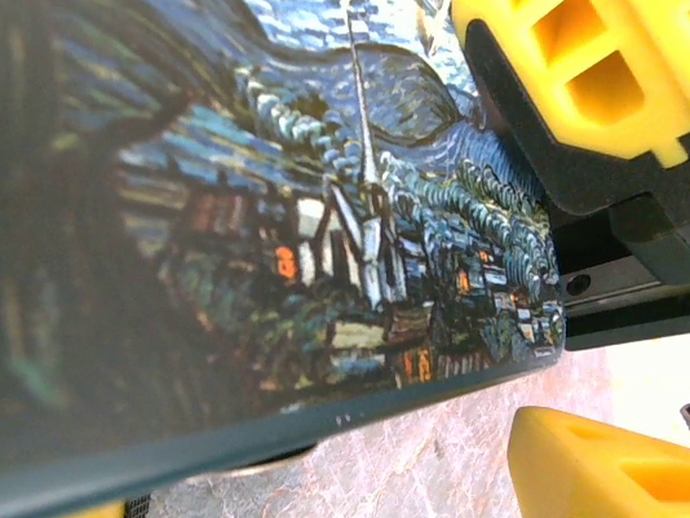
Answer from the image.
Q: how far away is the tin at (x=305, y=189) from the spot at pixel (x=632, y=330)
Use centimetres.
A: about 8.8 cm
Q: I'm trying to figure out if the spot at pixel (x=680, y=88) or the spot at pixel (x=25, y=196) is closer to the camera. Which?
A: the spot at pixel (x=25, y=196)
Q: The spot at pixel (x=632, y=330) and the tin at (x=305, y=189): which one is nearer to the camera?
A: the tin at (x=305, y=189)
